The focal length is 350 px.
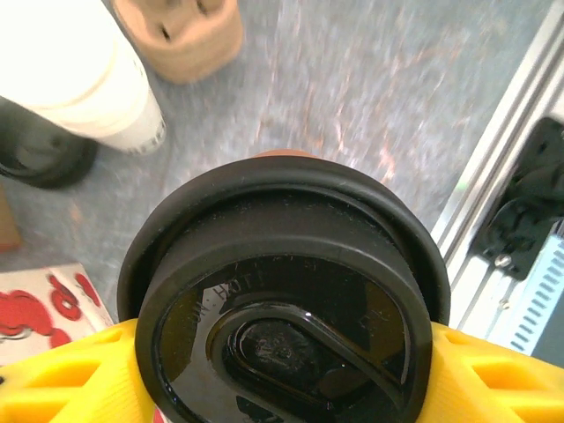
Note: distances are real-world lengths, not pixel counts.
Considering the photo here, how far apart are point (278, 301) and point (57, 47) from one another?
219 mm

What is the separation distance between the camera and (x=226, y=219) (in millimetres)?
76

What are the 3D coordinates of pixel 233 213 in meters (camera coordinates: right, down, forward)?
(-0.010, 0.000, 0.078)

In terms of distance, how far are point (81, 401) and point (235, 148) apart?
1.169 feet

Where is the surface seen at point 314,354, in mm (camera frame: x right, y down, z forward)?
(9, 35, 86)

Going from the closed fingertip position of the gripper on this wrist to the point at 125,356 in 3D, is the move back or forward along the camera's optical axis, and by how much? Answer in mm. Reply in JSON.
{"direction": "back", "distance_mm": 18}

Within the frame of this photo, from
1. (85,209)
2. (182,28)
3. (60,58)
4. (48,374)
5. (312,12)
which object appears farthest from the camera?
(312,12)

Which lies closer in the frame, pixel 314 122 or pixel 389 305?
pixel 389 305

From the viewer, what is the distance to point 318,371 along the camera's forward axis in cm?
8.8

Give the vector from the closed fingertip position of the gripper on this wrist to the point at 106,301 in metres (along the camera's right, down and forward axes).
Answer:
(-0.188, 0.063, 0.282)

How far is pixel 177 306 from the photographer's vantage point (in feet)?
0.25

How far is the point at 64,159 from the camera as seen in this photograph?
1.092ft

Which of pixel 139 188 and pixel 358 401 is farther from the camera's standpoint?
pixel 139 188

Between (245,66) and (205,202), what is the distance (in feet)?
1.22

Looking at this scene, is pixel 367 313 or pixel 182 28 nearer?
pixel 367 313

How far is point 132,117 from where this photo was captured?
0.29 meters

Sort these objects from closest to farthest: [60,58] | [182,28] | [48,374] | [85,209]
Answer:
1. [48,374]
2. [60,58]
3. [182,28]
4. [85,209]

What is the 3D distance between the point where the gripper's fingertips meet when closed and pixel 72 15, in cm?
22.4

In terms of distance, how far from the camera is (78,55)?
0.706ft

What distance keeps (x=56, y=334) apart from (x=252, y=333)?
0.855 feet

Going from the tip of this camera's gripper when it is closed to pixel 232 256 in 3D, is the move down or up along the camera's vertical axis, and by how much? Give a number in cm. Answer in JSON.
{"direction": "up", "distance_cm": 2.6}

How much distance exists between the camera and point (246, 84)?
40.9 centimetres

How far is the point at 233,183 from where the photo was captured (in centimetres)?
7.9

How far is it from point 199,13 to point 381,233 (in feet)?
1.17

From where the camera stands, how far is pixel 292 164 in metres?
0.08

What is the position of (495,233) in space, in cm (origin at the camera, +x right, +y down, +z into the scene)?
(25.2, 2.4, 39.7)
